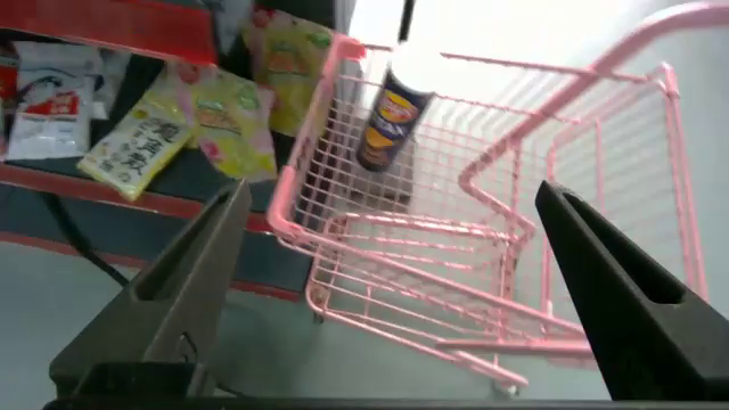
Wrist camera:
<question>Need to know if the spot at [304, 350] is further from the camera than the spot at [213, 137].</question>
<answer>Yes</answer>
<question>what is distance of the spot at [294, 360] to the camera</question>
<answer>In camera coordinates, the spot at [294, 360] has a depth of 104 cm.</answer>
<question>Which is nearer to us in this shot, the spot at [352, 309] or the spot at [147, 157]?</question>
<answer>From the camera's viewpoint, the closer of the spot at [352, 309] and the spot at [147, 157] is the spot at [147, 157].</answer>
<question>From where this photo was taken, how far away is the spot at [50, 305]?</question>
<answer>From where the picture was taken, the spot at [50, 305] is about 105 cm away.</answer>
